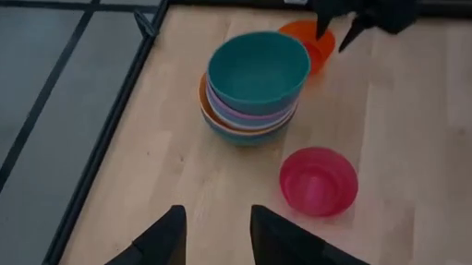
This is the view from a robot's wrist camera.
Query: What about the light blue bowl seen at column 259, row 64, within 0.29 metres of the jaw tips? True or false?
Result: False
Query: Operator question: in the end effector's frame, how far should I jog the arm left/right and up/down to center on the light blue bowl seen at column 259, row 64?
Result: Right by 0.096 metres, up by 0.049 metres
